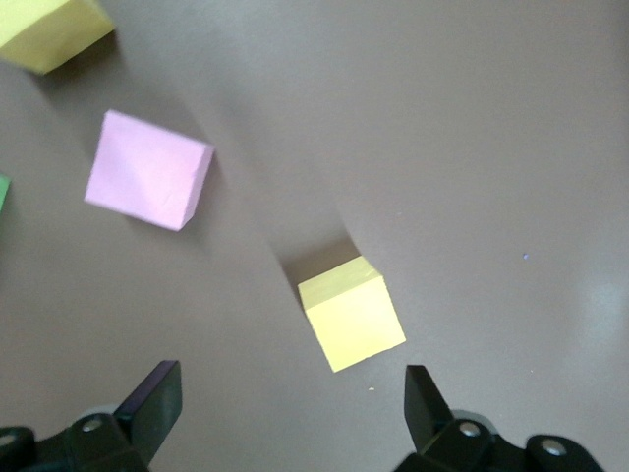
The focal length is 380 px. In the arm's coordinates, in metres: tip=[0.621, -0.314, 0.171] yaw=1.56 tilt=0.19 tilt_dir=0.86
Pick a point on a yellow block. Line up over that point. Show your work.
Yellow block: pixel (346, 300)
Where the gripper would land: (276, 270)
Error right in the image ~ 0.050 m
Error up in the image ~ -0.009 m
Image right, in the arm's axes = (cos(yaw), sin(yaw)) = (cos(1.56), sin(1.56)) = (0.011, 1.000)
Image up, in the arm's axes = (-sin(yaw), cos(yaw)) = (-1.000, 0.011)
Move = error right * image right + error up * image up = 0.050 * (0.011, 1.000) + (-0.009) * (-1.000, 0.011) = (0.010, 0.050) m
Goal = tip + move = (0.621, -0.314) + (0.010, 0.050) = (0.631, -0.264) m
Distance to move = sqrt(0.010**2 + 0.050**2) = 0.051 m
Lined up before moving (within 0.02 m)? 0.051 >= 0.02, so no
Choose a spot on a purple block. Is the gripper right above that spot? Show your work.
Purple block: pixel (149, 169)
Where the gripper would land: (276, 270)
Error right in the image ~ -0.080 m
Error up in the image ~ 0.091 m
Image right, in the arm's axes = (cos(yaw), sin(yaw)) = (cos(1.56), sin(1.56)) = (0.011, 1.000)
Image up, in the arm's axes = (-sin(yaw), cos(yaw)) = (-1.000, 0.011)
Move = error right * image right + error up * image up = -0.080 * (0.011, 1.000) + 0.091 * (-1.000, 0.011) = (-0.092, -0.079) m
Goal = tip + move = (0.621, -0.314) + (-0.092, -0.079) = (0.529, -0.393) m
Distance to move = sqrt((-0.092)**2 + (-0.079)**2) = 0.121 m
Lined up (within 0.02 m)? 0.121 >= 0.02, so no
